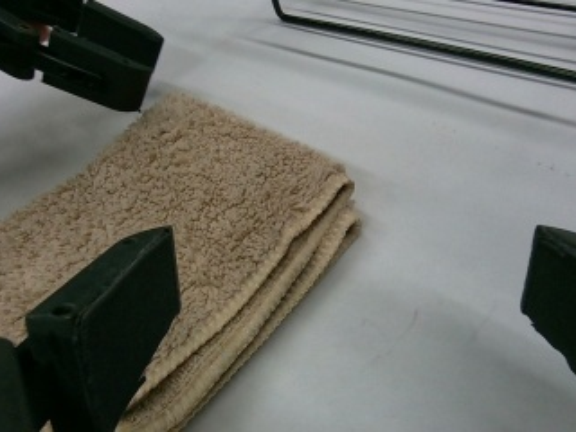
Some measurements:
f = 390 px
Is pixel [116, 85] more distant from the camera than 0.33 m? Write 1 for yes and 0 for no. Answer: 0
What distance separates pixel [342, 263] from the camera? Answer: 0.15 m
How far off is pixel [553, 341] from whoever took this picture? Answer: 0.08 m
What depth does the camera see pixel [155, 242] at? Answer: 0.08 m
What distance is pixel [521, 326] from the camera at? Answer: 0.12 m
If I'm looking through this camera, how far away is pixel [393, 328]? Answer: 0.13 m
